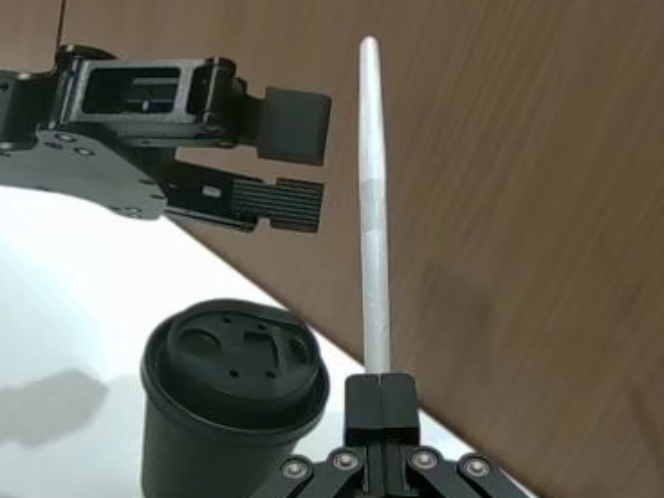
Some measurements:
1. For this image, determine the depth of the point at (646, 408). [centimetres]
41.0
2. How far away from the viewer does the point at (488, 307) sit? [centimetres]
45.7
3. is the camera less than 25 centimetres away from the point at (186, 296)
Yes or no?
No.
